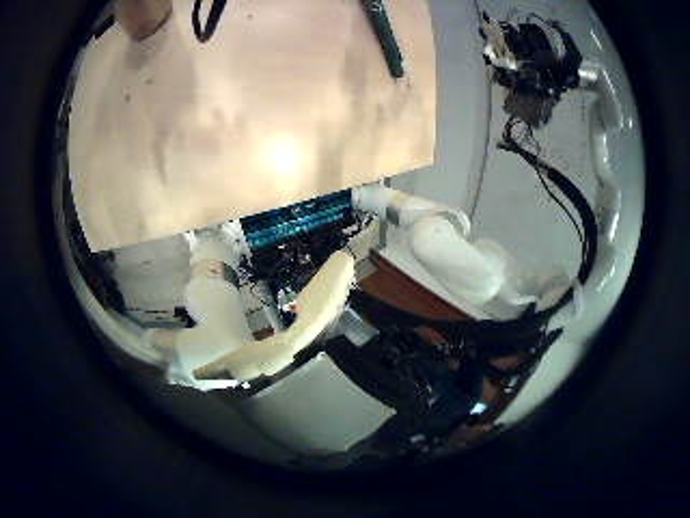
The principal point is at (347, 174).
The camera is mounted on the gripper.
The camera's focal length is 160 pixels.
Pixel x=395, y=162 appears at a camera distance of 20.7 inches.
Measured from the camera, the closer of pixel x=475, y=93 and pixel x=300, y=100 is pixel x=300, y=100.
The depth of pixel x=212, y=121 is 8.6 inches.
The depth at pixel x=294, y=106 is 11.8 inches.
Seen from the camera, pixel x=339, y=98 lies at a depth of 13.9 inches.
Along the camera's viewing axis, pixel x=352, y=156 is 16.2 inches out.
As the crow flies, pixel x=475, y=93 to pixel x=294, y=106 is 42.6 inches.
